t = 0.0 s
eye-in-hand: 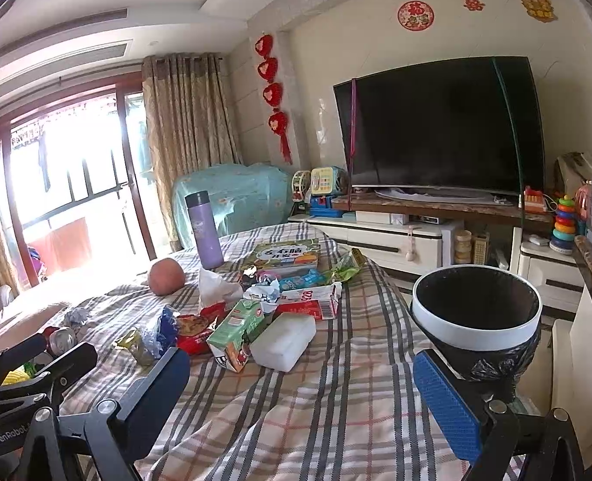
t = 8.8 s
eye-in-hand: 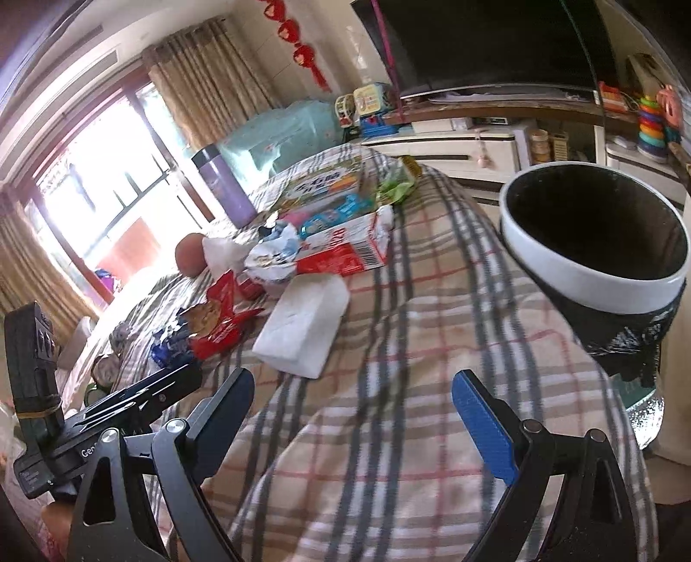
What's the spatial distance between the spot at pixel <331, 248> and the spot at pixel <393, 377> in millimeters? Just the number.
126
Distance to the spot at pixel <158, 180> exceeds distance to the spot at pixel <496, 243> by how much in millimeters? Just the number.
2407
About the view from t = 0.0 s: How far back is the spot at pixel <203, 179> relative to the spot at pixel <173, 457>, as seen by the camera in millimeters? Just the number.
2067
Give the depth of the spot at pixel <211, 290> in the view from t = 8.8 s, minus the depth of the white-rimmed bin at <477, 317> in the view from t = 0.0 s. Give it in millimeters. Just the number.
-129
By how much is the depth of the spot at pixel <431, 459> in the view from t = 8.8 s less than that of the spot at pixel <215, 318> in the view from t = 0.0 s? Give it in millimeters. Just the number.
228
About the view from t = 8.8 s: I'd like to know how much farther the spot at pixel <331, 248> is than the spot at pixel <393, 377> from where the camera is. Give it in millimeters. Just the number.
75
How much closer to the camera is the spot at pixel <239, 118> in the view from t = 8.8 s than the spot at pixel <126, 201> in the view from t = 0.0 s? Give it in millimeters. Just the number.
1245
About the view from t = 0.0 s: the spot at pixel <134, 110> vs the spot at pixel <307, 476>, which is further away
spot at pixel <134, 110>
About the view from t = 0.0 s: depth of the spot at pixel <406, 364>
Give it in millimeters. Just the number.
243
